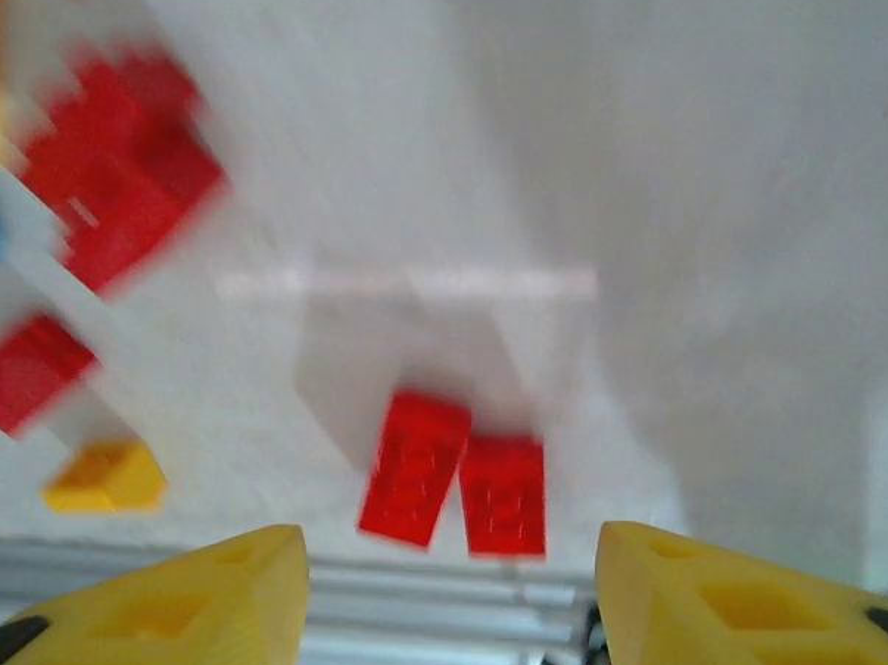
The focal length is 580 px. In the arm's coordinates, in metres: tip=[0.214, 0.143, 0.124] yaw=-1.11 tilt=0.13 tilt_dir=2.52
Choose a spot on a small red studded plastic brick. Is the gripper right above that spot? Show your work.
Small red studded plastic brick: at (37, 362)
Spot straight below the gripper: (487, 265)
Error right in the image ≈ -0.174 m
Error up in the image ≈ -0.042 m
Image right, in the arm's axes = (cos(yaw), sin(yaw)) = (cos(-1.11), sin(-1.11)) = (0.445, -0.896)
Image up, in the arm's axes = (-sin(yaw), cos(yaw)) = (0.896, 0.445)
Move = error right × image right + error up × image up = -0.174 × (0.445, -0.896) + (-0.042) × (0.896, 0.445) = (-0.115, 0.137) m
Goal = tip + move = (0.214, 0.143) + (-0.115, 0.137) = (0.099, 0.280) m
Distance to move = √((-0.115)² + 0.137²) = 0.179 m
Lined up (within 0.02 m)? 0.179 ≥ 0.02, so no
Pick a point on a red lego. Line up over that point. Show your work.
Red lego: at (426, 428)
Spot straight below the gripper: (487, 265)
Error right in the image ≈ -0.020 m
Error up in the image ≈ -0.057 m
Image right, in the arm's axes = (cos(yaw), sin(yaw)) = (cos(-1.11), sin(-1.11)) = (0.445, -0.896)
Image up, in the arm's axes = (-sin(yaw), cos(yaw)) = (0.896, 0.445)
Move = error right × image right + error up × image up = -0.020 × (0.445, -0.896) + (-0.057) × (0.896, 0.445) = (-0.060, -0.007) m
Goal = tip + move = (0.214, 0.143) + (-0.060, -0.007) = (0.154, 0.136) m
Distance to move = √((-0.060)² + (-0.007)²) = 0.060 m
Lined up before the move (within 0.02 m)? 0.060 ≥ 0.02, so no
